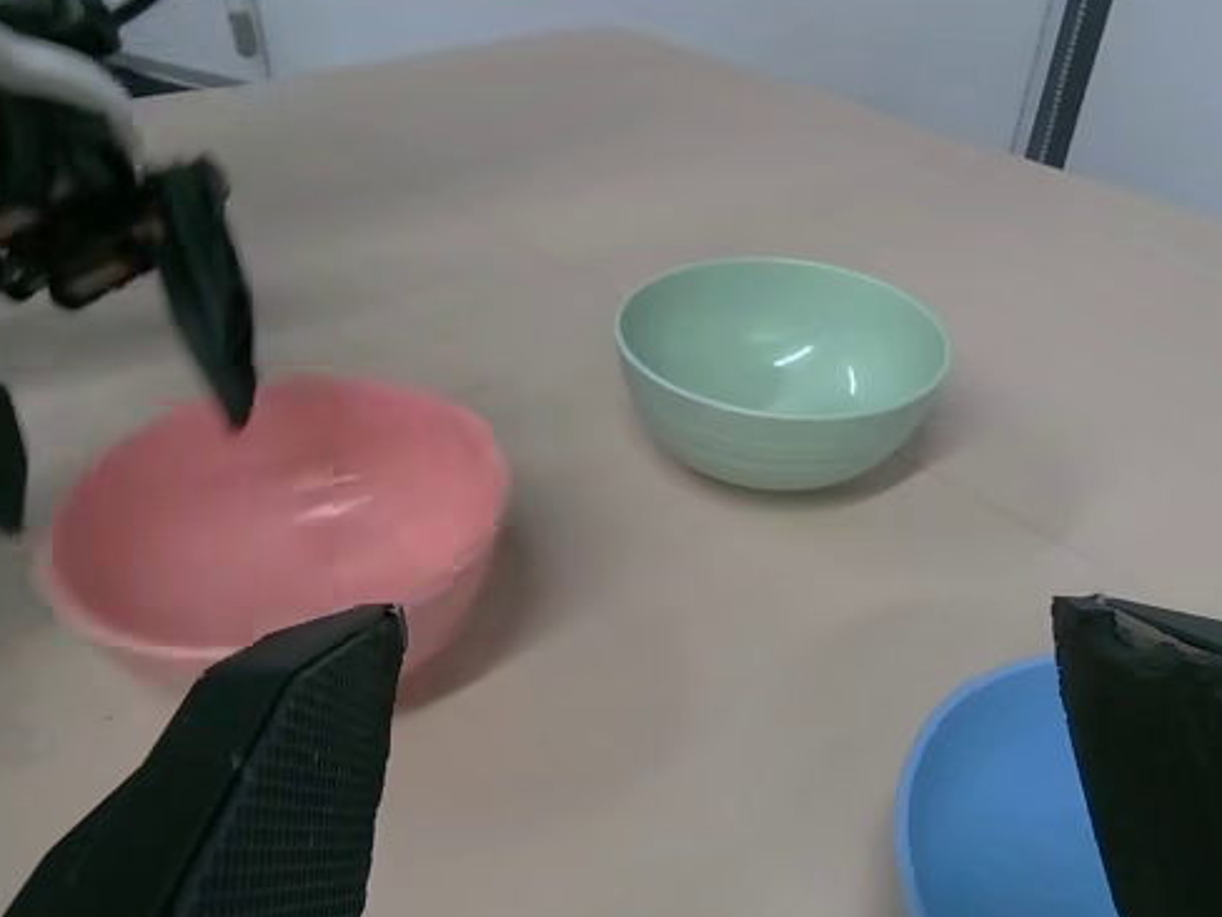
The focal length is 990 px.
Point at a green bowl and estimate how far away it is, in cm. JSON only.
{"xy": [780, 374], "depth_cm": 43.8}
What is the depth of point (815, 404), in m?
0.427
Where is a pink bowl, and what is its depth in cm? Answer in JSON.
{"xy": [206, 537], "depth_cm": 31.9}
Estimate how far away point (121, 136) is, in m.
0.265
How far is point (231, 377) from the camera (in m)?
0.270
